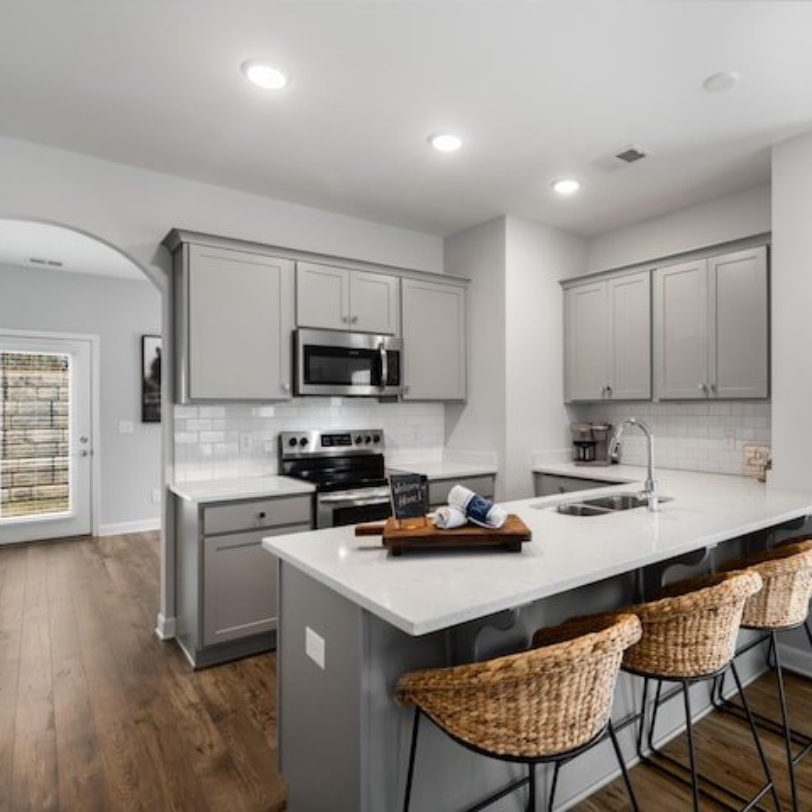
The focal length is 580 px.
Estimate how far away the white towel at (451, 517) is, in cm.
185.1
